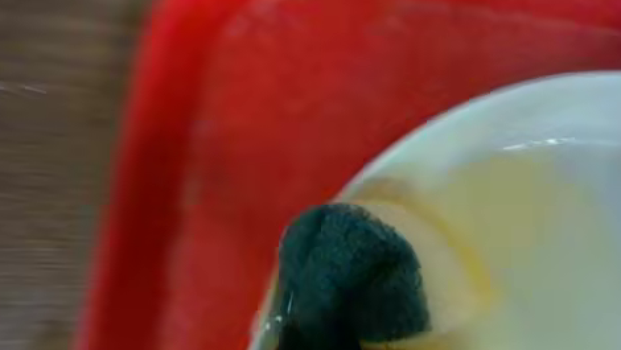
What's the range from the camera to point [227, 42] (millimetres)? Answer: 130 mm
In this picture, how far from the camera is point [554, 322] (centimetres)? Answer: 11.2 cm
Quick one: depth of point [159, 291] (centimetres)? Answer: 11.8 cm
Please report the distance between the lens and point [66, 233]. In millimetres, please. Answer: 122 mm
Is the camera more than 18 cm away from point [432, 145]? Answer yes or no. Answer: no
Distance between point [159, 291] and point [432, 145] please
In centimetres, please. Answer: 8.5 cm
